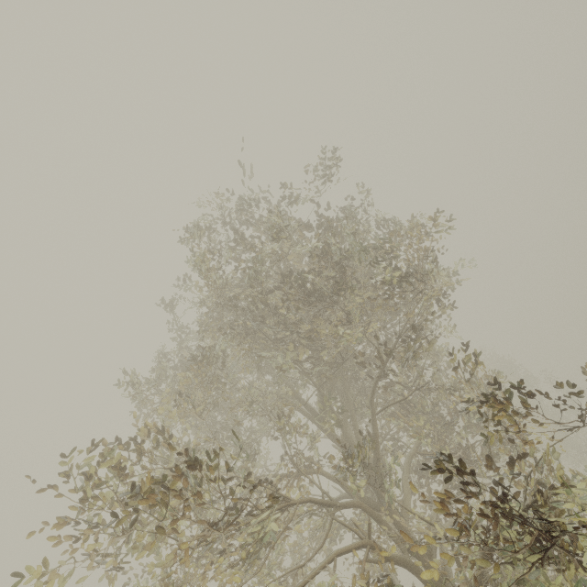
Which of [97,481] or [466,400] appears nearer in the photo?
[97,481]

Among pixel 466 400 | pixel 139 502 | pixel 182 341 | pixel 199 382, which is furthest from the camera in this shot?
pixel 182 341

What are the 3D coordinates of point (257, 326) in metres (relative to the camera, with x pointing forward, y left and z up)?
(6.58, 0.81, -0.73)

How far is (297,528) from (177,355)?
666 cm

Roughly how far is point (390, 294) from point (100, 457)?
569 centimetres

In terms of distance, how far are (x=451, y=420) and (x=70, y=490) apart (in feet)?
27.7

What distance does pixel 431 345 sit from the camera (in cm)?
555

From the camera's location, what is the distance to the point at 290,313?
6.25m

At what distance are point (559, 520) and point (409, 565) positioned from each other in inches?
177

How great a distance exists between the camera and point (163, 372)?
873 cm

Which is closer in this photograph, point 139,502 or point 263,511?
point 139,502

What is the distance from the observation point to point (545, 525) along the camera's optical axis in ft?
10.1

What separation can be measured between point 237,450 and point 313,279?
653 cm

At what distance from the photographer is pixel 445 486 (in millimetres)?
7988

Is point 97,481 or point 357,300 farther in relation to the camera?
point 357,300

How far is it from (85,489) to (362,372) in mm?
6834

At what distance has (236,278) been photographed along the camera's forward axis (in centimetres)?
806

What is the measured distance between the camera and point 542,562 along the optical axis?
2881 millimetres

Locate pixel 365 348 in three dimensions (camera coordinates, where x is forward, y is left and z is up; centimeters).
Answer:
(927, -227, -172)

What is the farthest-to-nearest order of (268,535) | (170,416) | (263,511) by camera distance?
(170,416)
(263,511)
(268,535)

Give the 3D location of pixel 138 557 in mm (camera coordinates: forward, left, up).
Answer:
(3510, 1859, -3153)

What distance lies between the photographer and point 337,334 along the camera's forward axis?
585cm

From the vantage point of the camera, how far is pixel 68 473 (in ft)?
12.2
